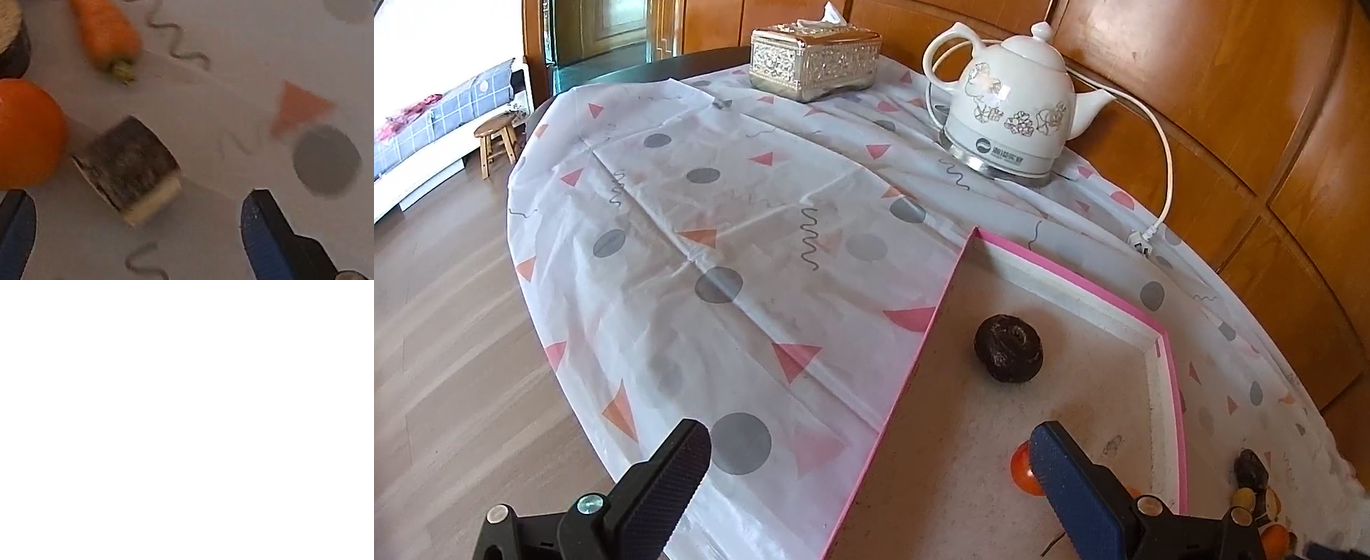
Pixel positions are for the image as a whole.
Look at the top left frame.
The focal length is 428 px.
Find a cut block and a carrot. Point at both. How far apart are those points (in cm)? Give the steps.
Cut block: pixel (130, 169), depth ≈ 12.6 cm
Carrot: pixel (102, 23), depth ≈ 16.2 cm
Difference across the image ≈ 5.0 cm
Depth difference = 16.2 − 12.6 = 3.6 cm
Straight-line distance = √(difference across the image² + depth difference²) = √(5.0² + 3.6²) = 6.2 cm
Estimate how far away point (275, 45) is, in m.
0.178
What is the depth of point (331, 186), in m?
0.153
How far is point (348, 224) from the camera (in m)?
0.147
